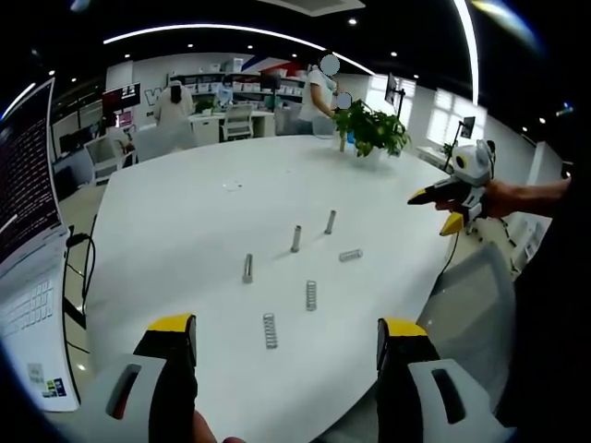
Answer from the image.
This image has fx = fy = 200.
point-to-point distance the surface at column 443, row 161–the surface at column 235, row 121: 3.4 metres.
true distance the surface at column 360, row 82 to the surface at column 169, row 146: 6.3 metres.
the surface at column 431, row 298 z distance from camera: 0.3 metres.
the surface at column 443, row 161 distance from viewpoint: 2.3 metres.
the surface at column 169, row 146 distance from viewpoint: 1.0 metres.
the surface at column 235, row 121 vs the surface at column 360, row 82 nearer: The surface at column 235, row 121.
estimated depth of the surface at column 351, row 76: 4.7 metres.
